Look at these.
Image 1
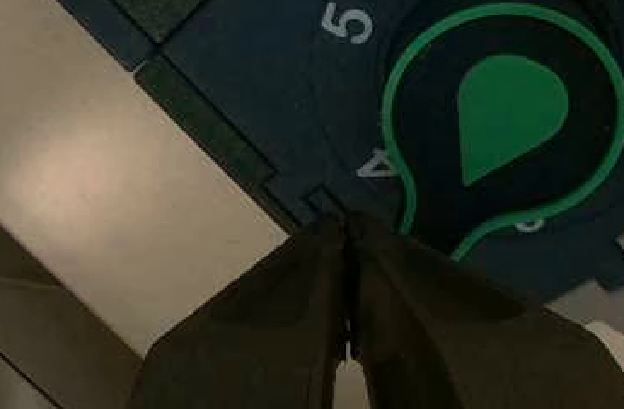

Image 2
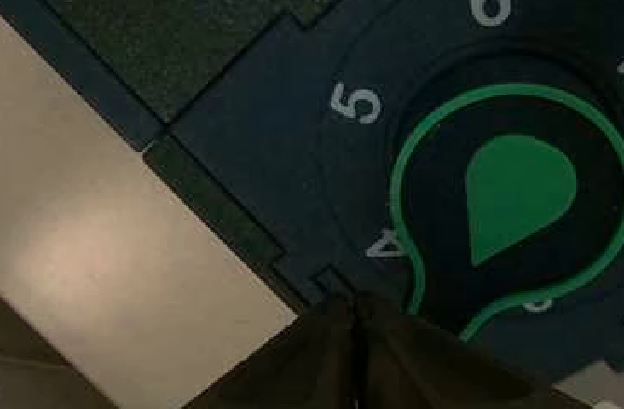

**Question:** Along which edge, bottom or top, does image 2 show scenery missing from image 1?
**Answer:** Top

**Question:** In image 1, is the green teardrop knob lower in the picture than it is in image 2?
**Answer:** No

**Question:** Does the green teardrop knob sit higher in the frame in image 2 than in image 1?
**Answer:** No

